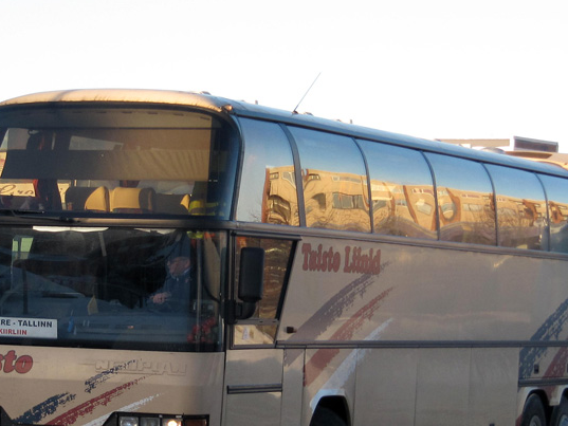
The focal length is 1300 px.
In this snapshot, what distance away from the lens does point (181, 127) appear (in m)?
9.94

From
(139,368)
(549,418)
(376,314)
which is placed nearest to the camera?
(139,368)

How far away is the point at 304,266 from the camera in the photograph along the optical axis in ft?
35.5

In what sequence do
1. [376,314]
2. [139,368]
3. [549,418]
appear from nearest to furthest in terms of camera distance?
[139,368], [376,314], [549,418]

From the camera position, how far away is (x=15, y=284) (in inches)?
386

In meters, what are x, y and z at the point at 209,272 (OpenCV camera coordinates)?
(-0.55, 0.44, 9.61)

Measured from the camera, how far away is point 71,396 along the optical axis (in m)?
9.53

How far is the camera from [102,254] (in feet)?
31.7

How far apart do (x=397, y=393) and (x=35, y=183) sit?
13.6ft

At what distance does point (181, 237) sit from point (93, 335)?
0.98m

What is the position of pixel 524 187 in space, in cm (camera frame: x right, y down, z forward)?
(271, -29, 1467)

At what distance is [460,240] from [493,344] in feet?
4.51

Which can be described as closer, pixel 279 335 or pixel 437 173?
pixel 279 335

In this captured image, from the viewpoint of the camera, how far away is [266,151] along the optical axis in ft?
34.0

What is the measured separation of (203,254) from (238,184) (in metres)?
0.65

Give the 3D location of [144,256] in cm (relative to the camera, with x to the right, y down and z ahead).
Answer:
(-104, 32, 962)

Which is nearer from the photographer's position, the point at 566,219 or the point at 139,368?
the point at 139,368

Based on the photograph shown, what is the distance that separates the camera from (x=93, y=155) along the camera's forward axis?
32.6 feet

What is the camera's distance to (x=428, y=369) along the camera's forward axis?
12648 mm

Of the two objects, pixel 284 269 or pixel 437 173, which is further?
pixel 437 173

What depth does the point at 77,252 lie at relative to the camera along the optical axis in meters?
9.69

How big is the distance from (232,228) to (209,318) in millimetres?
711

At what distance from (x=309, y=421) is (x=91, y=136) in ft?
9.76
